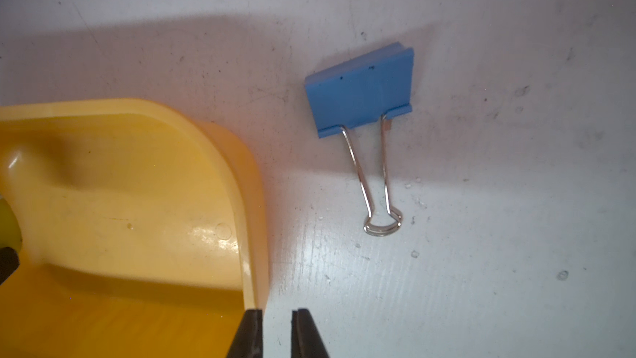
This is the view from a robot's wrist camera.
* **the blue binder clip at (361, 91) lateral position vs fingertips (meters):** right by 0.037
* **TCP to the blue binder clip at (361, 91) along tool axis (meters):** 0.067
